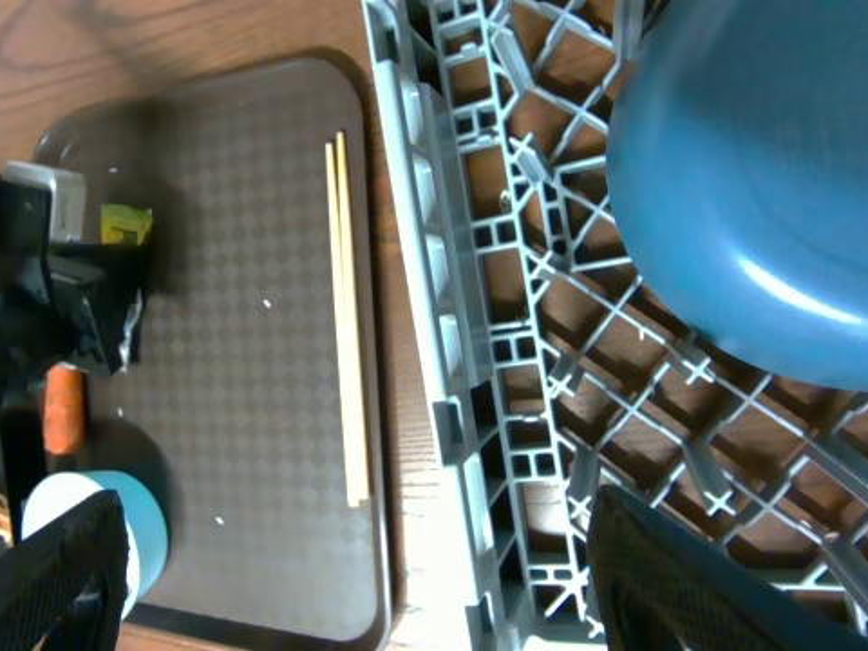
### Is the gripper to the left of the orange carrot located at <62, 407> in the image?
no

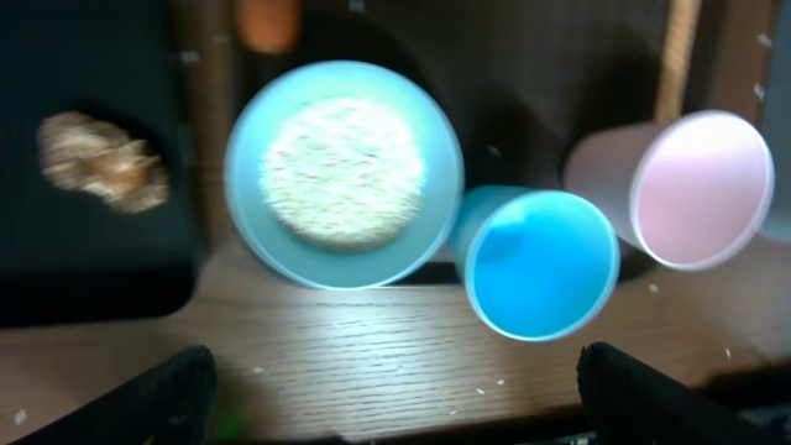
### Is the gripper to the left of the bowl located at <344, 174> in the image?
no

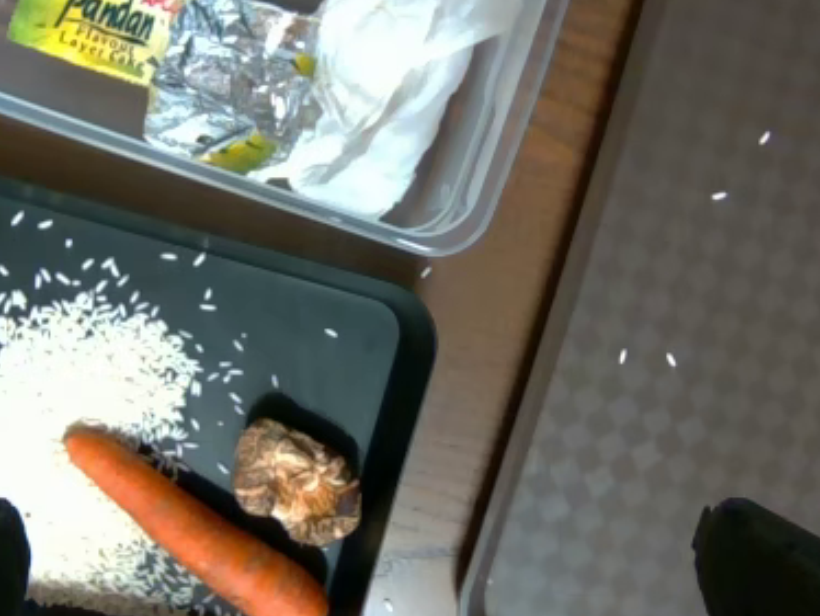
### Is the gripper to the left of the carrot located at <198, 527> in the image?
no

